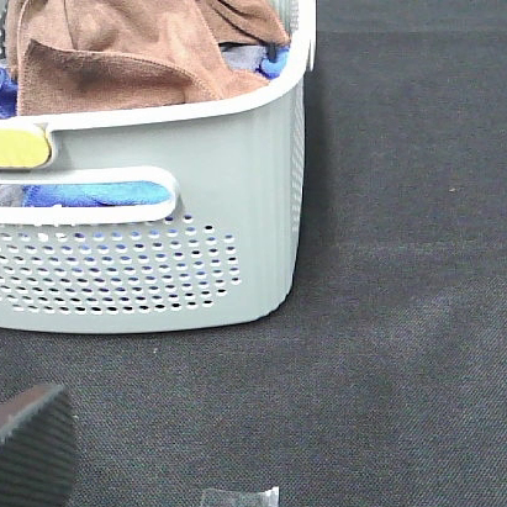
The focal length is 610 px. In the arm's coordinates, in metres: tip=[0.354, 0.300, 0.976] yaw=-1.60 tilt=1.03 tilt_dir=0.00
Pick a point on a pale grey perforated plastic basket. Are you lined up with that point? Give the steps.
Pale grey perforated plastic basket: pixel (123, 259)
Where the gripper would land, going straight down: below the picture
Error right in the picture ≈ -0.118 m
Error up in the picture ≈ 0.178 m
Picture right, in the arm's axes = (cos(yaw), sin(yaw)) = (cos(-1.60), sin(-1.60)) = (-0.029, -1.000)
Picture up, in the arm's axes = (-sin(yaw), cos(yaw)) = (1.000, -0.029)
Move = error right × picture right + error up × picture up = -0.118 × (-0.029, -1.000) + 0.178 × (1.000, -0.029) = (0.181, 0.113) m
Target = tip + move = (0.354, 0.300) + (0.181, 0.113) = (0.535, 0.413) m
Length of the move = √(0.181² + 0.113²) = 0.213 m
Lined up (within 0.02 m)? 0.213 ≥ 0.02, so no
